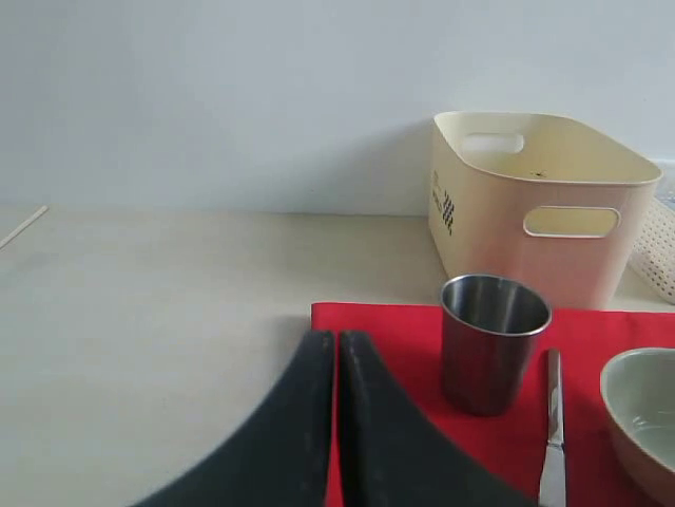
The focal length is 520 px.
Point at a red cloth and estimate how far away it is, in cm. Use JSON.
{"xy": [507, 443], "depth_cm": 35.8}
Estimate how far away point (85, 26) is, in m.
0.604
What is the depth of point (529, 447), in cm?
35.5
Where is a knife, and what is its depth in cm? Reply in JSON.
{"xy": [552, 485], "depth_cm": 32.2}
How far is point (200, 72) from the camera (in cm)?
62.9
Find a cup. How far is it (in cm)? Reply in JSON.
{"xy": [496, 317], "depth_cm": 41.5}
